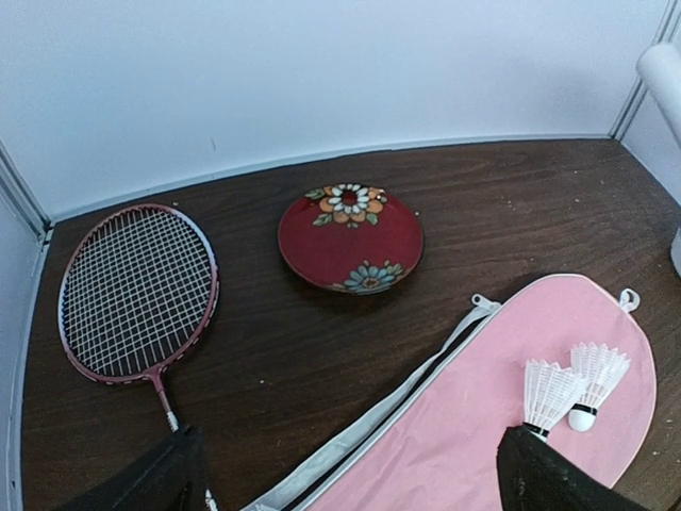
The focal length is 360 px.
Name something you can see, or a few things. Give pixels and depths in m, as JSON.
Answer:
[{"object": "pink-handled racket", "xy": [138, 293], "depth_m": 0.336}]

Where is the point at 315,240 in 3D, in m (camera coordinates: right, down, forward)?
(-0.037, -0.029, 0.389)

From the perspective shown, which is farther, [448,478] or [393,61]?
[393,61]

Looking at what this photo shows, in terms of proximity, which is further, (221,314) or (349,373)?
(221,314)

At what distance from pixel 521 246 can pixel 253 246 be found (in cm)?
32.2

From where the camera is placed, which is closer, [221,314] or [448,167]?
[221,314]

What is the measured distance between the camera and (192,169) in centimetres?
46.8

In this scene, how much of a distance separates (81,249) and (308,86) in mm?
360

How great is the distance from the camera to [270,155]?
0.50 metres

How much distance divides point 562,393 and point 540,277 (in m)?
0.17

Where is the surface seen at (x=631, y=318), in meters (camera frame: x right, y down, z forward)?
(0.338, 0.062, 0.336)

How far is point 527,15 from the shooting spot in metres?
0.41

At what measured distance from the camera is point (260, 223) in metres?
0.41

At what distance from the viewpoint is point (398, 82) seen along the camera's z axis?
18.12 inches

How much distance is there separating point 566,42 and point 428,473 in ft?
2.19

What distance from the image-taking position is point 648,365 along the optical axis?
0.975ft

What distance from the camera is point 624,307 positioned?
34.2cm

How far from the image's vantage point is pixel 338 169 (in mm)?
477
